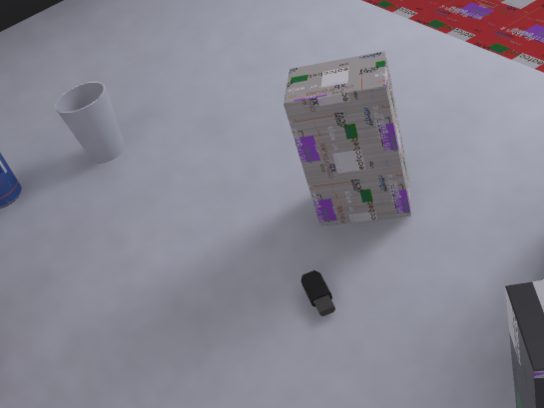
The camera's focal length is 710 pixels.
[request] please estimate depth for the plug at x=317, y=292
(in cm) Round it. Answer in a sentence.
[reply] The z-distance from the camera to the plug at x=317, y=292 is 67 centimeters.
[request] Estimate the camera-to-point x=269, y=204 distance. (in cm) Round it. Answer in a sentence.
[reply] Relative to the camera, point x=269, y=204 sits at a depth of 80 centimeters.
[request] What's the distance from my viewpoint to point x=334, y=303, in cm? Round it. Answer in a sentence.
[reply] The camera sees point x=334, y=303 at a depth of 67 centimeters.
